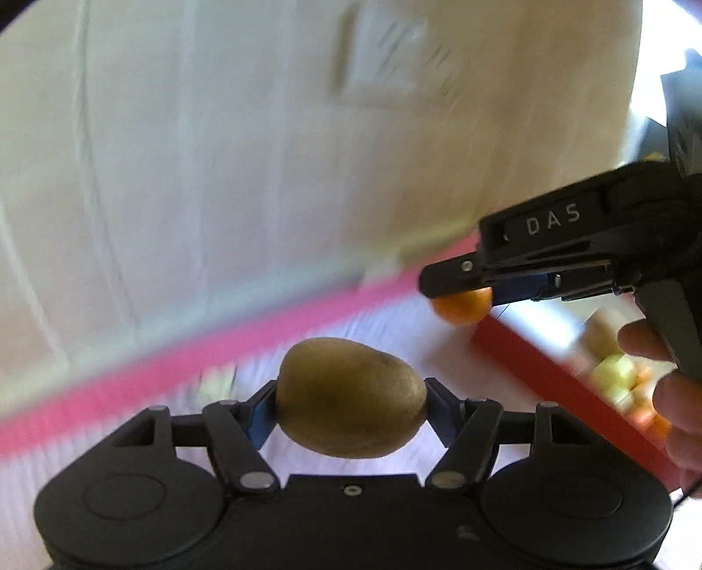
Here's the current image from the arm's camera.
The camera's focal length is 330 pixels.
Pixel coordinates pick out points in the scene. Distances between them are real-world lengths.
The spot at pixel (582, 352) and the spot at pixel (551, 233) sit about 30.5 cm from each other.
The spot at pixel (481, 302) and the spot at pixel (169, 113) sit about 23.3 cm from each other.
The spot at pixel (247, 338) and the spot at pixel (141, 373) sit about 9.7 cm from each other.
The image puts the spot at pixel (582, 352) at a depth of 31.0 cm.
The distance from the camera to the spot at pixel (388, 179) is 35.0 cm.
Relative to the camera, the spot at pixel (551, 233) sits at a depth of 9.3 cm.
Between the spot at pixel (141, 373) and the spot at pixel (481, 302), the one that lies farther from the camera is the spot at pixel (141, 373).
